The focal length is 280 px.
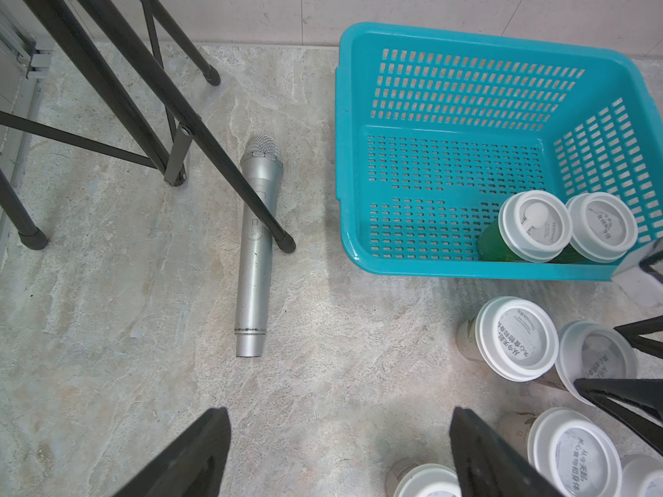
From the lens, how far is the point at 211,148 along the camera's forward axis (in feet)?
0.70

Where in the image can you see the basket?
(428, 267)

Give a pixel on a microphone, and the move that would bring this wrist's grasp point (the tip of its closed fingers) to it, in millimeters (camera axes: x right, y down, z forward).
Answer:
[253,240], offset (-85, -60, 204)

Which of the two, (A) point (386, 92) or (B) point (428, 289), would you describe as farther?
(A) point (386, 92)

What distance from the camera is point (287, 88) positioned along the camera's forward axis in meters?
0.41

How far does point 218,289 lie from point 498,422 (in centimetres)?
33.0

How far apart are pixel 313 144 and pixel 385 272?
0.22m

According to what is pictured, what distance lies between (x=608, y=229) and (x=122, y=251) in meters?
0.52

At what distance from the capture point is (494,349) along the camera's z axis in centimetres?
23.7

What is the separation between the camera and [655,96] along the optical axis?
0.45 meters

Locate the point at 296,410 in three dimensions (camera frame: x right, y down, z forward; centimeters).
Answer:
(-3.5, 15.3, 27.6)

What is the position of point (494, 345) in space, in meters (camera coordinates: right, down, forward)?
(0.144, 0.081, 0.237)

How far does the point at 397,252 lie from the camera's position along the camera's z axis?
334 millimetres

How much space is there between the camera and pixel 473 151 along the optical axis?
1.265ft

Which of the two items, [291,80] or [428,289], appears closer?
[428,289]

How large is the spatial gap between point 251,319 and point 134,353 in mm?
124

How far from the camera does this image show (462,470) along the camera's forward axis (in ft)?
0.27

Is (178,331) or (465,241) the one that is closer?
(178,331)

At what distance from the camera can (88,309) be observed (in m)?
0.30
